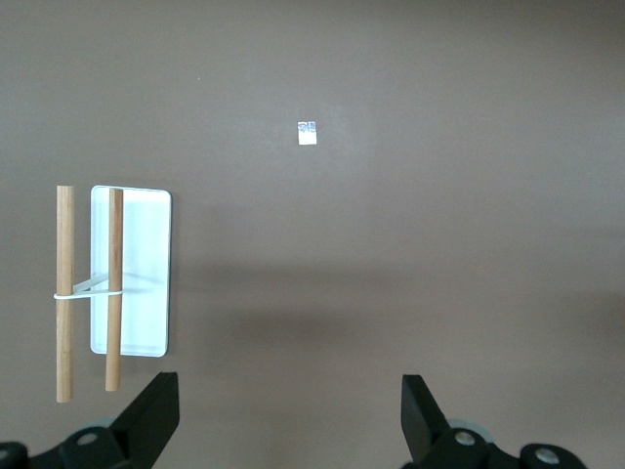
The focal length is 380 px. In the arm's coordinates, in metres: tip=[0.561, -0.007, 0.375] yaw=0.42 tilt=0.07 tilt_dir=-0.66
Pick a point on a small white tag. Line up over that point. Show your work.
Small white tag: at (307, 129)
Where the gripper would land: (299, 242)
Gap right in the image ≈ 0.015 m
Gap up in the image ≈ 0.156 m
Image right, in the arm's axes = (cos(yaw), sin(yaw)) = (cos(0.42), sin(0.42)) = (0.913, 0.408)
Image up, in the arm's axes = (-sin(yaw), cos(yaw)) = (-0.408, 0.913)
Move = gap right × image right + gap up × image up = 0.015 × (0.913, 0.408) + 0.156 × (-0.408, 0.913) = (-0.050, 0.149) m
Target = tip + move = (0.561, -0.007) + (-0.050, 0.149) = (0.511, 0.142) m
Distance to move = √((-0.050)² + 0.149²) = 0.157 m
Lined up before the move (within 0.02 m)? 0.157 ≥ 0.02, so no
